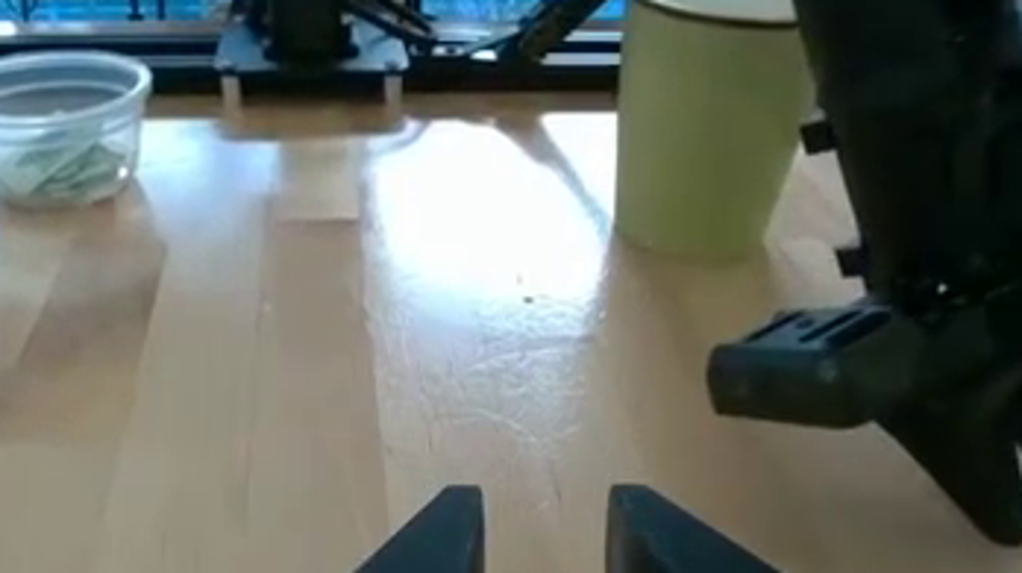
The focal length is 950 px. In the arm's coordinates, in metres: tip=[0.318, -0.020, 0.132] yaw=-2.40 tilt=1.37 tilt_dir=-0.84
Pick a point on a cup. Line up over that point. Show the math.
Cup: at (718, 77)
Going straight down, the gripper lands: below the image
Offset right in the image ≈ 0.114 m
Offset up in the image ≈ 0.330 m
Image right, in the arm's axes = (cos(yaw), sin(yaw)) = (cos(-2.40), sin(-2.40)) = (-0.737, -0.675)
Image up, in the arm's axes = (-sin(yaw), cos(yaw)) = (0.675, -0.737)
Move = offset right · image right + offset up · image up = 0.114 · (-0.737, -0.675) + 0.330 · (0.675, -0.737) = (0.139, -0.320) m
Target = tip + move = (0.318, -0.020) + (0.139, -0.320) = (0.457, -0.340) m
Distance to move = √(0.139² + (-0.320)²) = 0.349 m
Already lined up (within 0.02 m)? 0.349 ≥ 0.02, so no
